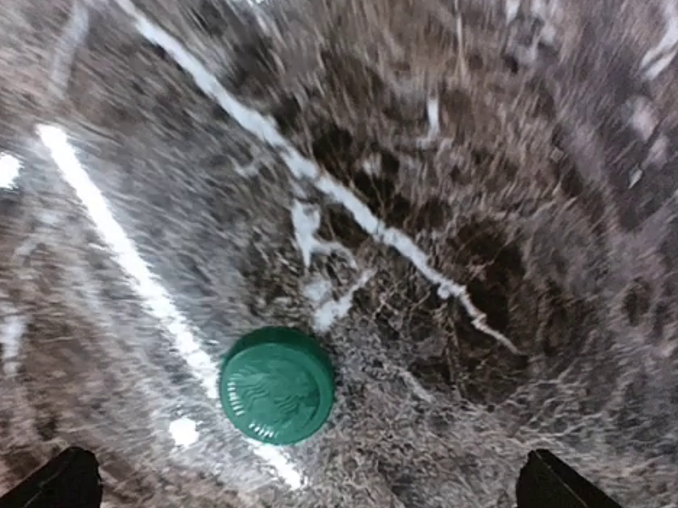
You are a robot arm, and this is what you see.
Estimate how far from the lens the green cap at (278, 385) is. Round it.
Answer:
16 cm
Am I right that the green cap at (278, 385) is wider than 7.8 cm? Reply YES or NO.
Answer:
NO
